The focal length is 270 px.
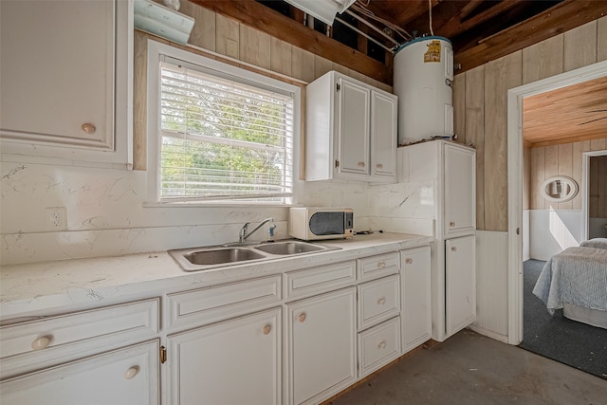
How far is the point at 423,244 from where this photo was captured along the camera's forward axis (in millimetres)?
2123

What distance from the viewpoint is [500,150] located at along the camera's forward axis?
7.86ft

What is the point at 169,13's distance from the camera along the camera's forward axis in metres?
1.44

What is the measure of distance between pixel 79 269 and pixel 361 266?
1.45m

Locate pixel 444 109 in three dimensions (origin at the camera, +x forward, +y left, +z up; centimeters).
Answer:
(244, -128, 85)

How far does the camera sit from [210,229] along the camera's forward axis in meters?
1.81

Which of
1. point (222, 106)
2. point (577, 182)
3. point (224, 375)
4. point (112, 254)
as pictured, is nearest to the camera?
point (224, 375)

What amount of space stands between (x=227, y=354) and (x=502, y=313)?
242 cm

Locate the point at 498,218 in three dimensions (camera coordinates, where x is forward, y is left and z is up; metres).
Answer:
(2.41, -1.75, -0.14)

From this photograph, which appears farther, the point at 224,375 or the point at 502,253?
the point at 502,253

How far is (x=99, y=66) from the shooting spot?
112cm

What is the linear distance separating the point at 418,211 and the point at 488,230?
2.48 feet

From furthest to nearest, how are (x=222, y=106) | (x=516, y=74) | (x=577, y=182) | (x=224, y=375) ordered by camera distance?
(x=577, y=182)
(x=516, y=74)
(x=222, y=106)
(x=224, y=375)

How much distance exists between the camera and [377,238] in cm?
215

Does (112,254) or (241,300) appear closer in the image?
(241,300)

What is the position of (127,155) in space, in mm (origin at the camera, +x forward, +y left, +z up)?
(1190, 780, 210)

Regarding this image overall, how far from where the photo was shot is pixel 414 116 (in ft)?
8.08

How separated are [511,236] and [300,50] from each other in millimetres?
2399

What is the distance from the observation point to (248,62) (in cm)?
195

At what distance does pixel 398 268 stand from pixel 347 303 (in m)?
0.54

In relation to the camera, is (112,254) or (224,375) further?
(112,254)

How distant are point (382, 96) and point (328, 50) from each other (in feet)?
2.09

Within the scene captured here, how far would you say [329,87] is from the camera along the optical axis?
2.02 metres
